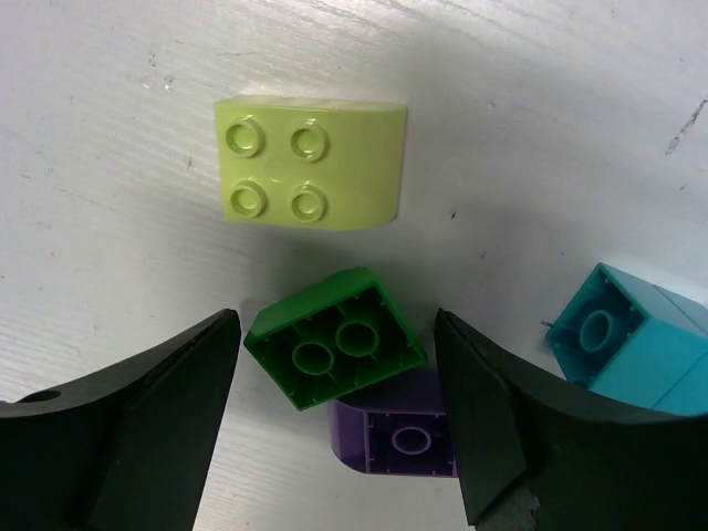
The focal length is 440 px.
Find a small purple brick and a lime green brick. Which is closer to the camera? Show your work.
Small purple brick: at (387, 426), depth ≈ 14.7 cm
Lime green brick: at (303, 163), depth ≈ 10.9 cm
Depths: 10.9 < 14.7
Closer to the camera: lime green brick
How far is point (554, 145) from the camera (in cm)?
12.0
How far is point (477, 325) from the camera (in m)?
0.149
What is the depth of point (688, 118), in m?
0.114
